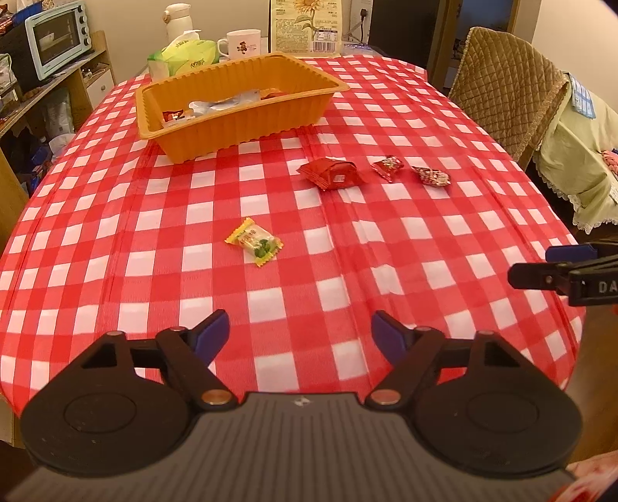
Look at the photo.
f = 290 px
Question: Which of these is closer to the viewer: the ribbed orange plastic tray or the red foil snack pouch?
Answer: the red foil snack pouch

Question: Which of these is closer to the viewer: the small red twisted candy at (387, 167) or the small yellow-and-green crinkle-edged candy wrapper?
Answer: the small yellow-and-green crinkle-edged candy wrapper

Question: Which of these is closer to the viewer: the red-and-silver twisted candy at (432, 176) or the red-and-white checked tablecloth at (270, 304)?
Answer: the red-and-white checked tablecloth

